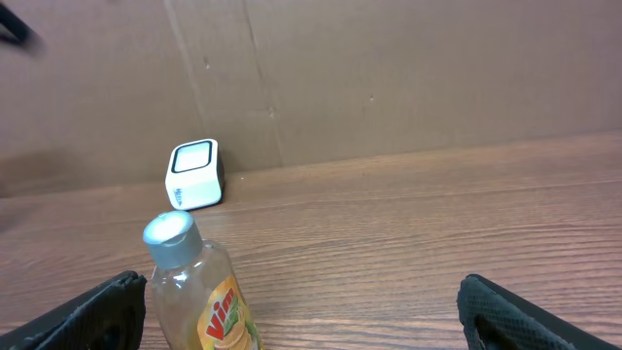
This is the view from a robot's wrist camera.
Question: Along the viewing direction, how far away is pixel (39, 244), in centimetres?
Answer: approximately 54.4 centimetres

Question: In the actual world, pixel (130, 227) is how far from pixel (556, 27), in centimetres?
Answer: approximately 76.3 centimetres

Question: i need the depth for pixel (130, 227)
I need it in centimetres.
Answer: approximately 54.4 centimetres

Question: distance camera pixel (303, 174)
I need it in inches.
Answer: approximately 24.0 inches

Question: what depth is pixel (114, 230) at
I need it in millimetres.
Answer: approximately 540 millimetres

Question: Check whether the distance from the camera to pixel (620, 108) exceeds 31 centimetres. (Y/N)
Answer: Y

